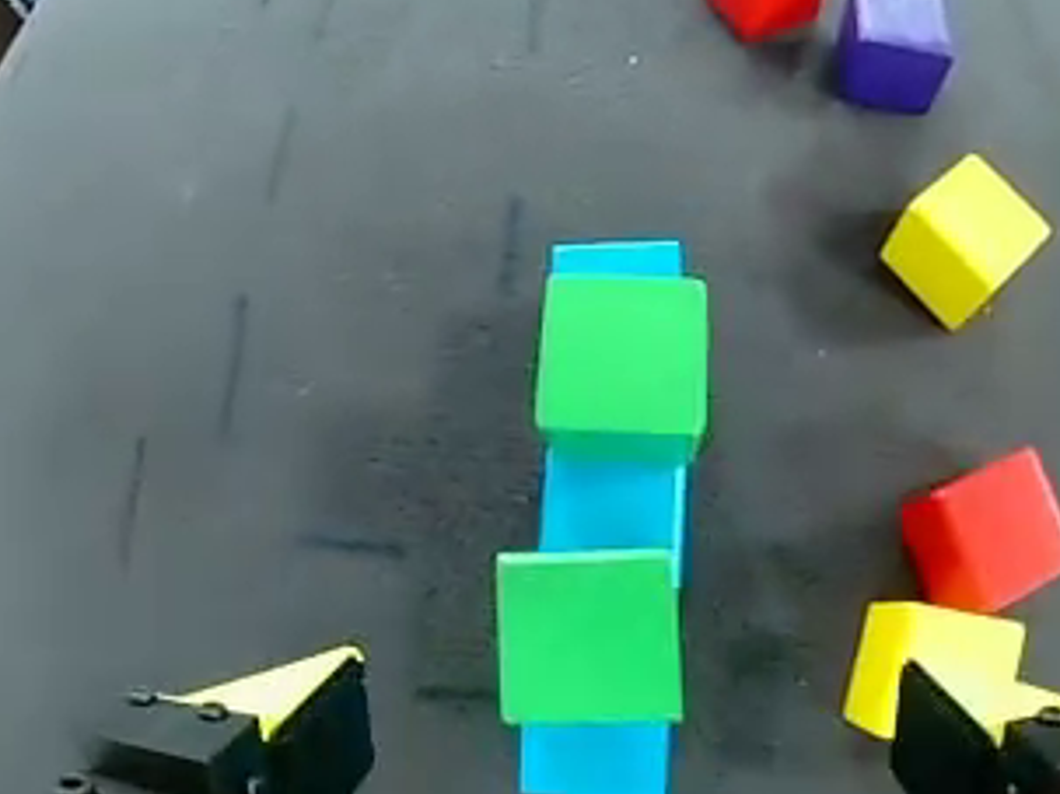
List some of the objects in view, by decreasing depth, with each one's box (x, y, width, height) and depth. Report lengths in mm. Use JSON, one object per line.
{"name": "blue block", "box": [549, 241, 137, 35], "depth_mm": 171}
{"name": "yellow cube", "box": [882, 154, 168, 175], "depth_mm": 170}
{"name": "blue block", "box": [539, 451, 150, 137], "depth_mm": 155}
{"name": "yellow cube", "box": [843, 602, 182, 140], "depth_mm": 142}
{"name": "green block", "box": [535, 276, 175, 189], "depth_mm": 131}
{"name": "green block", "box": [497, 549, 185, 175], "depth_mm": 119}

